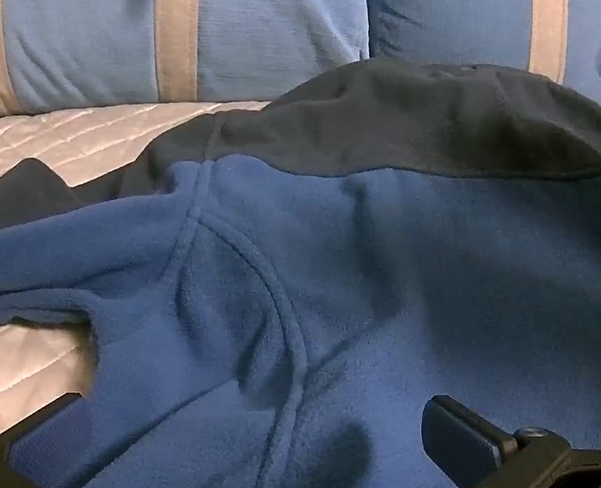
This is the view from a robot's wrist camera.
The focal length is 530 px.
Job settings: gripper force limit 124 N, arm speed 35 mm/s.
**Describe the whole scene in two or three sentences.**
A blue and dark grey fleece garment is spread out on a beige quilted surface. Behind it are blue cushions with tan vertical stripes. Dark gripper fingers poke into view at the bottom left and bottom right.

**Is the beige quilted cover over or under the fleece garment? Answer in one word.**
Under

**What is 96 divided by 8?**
96 divided by 8 is 12.

**The surface at x=588, y=156 or the blue fleece jacket at x=404, y=261: which one is nearer the camera?**
The blue fleece jacket at x=404, y=261

**Say how far the blue fleece jacket at x=404, y=261 is from the surface at x=162, y=240.**
0.127 m

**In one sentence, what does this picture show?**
It shows a two-tone fleece garment lying on a quilted cover in front of striped cushions, with parts of a gripper at the lower edge.

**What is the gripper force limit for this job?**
The gripper force limit is 124 N.

